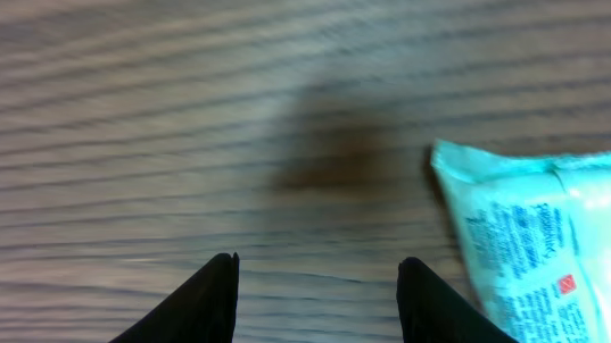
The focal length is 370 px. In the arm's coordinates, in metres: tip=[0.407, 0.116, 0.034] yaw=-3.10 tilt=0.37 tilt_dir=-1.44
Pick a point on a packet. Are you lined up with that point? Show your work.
Packet: pixel (570, 220)
Going straight down, the gripper lands at: (324, 227)
Offset right in the image ≈ 0.078 m
Offset up in the image ≈ 0.007 m
Image right, in the arm's axes = (cos(yaw), sin(yaw)) = (cos(-3.10), sin(-3.10)) = (-0.999, -0.042)
Image up, in the arm's axes = (-sin(yaw), cos(yaw)) = (0.042, -0.999)
Move = offset right × image right + offset up × image up = 0.078 × (-0.999, -0.042) + 0.007 × (0.042, -0.999) = (-0.078, -0.010) m
New position = tip + move = (0.407, 0.116) + (-0.078, -0.010) = (0.329, 0.106) m
Length of the move = √((-0.078)² + (-0.010)²) = 0.079 m
Lined up (within 0.02 m)? 0.079 ≥ 0.02, so no
